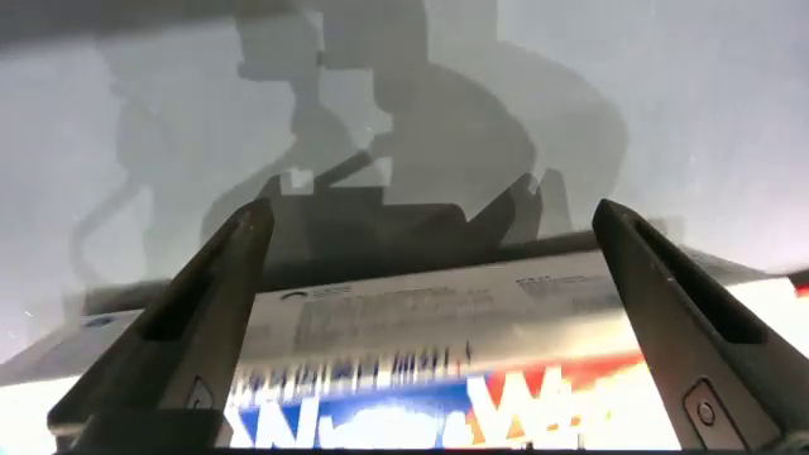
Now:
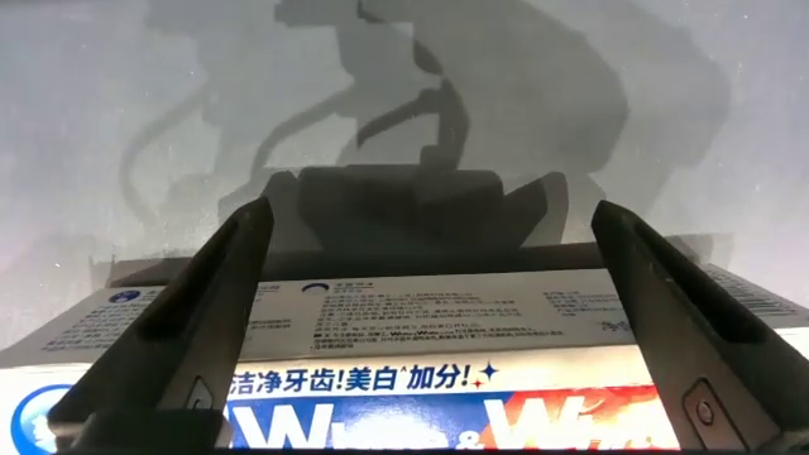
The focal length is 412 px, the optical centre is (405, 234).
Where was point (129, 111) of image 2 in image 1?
[100, 148]
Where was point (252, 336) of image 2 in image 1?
hidden
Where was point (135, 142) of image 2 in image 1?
[107, 176]
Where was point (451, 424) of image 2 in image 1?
[438, 405]
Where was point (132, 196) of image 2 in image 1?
[106, 229]
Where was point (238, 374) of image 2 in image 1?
hidden
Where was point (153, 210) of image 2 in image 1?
[129, 241]
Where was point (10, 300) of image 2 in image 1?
out of view
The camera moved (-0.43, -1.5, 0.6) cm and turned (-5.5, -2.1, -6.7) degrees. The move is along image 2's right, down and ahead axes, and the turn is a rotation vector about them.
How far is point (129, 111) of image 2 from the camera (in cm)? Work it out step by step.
In image 1: (100, 148)
Lens distortion: small
With the camera's turn undone = (100, 148) rotated by (5.5, 2.1, 6.7) degrees = (129, 74)
Disparity in y = 74 - 111 = -37 px
Pixels from centre = 74 - 234 = -160 px
Depth = (focal length * move down - pixels from centre * move ahead) / disparity = (412 * (-1.5) - (-160) * 0.6) / (-37) = (-618 - (-96)) / (-37) = -522 / (-37) = 14.1 cm
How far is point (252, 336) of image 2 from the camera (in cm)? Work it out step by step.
In image 1: hidden, so can't triangulate
Depth by eye ~ 11.8 cm
